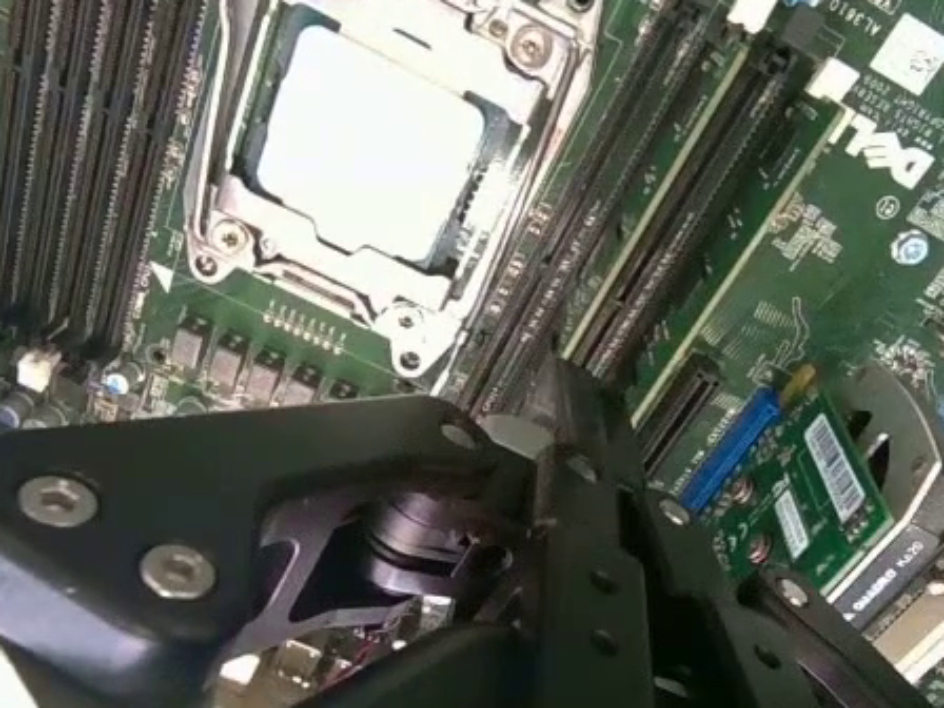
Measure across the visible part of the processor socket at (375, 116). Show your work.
Actual size: about 6.8 cm
Edge pixels: (246, 55), (533, 192)
Apparent size = sqrt((533 - 246)^2 + (192 - 55)^2) = 318 px
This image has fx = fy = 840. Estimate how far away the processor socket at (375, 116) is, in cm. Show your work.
Distance = focal length * actual size / apparent size = 840 * 6.8 / 318 = 18.0 cm
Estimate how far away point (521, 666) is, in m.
0.083
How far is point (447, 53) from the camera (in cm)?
17.4
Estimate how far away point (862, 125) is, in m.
0.180
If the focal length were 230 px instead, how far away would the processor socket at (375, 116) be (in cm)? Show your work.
Distance = focal length * actual size / apparent size = 230 * 6.8 / 318 = 4.9 cm
